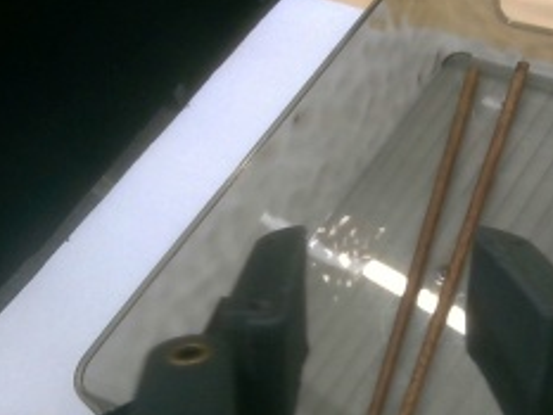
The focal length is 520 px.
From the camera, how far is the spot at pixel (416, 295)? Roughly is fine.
Approximately 24 cm.
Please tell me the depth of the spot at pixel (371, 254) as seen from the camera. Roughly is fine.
About 26 cm.
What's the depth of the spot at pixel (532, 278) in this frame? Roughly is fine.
I'd estimate 7 cm.
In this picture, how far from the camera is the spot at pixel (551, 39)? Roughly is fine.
Close to 25 cm.
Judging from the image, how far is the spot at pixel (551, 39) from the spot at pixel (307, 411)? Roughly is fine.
~22 cm
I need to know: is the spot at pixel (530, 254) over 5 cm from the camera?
Yes
